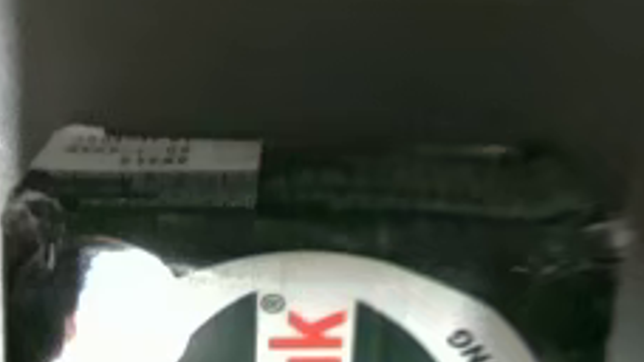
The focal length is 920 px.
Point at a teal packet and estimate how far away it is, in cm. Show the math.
Position in the image: (312, 315)
Opposite edges: (7, 354), (603, 354)
Span in pixels = 603 - 7 = 596 px
Physical span ~ 5.9 cm
Depth = focal length * physical span / span in pixels = 920 * 5.9 / 596 = 9.1 cm
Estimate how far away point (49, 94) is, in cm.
10.9
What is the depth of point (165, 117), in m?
0.110
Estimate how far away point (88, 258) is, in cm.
8.7
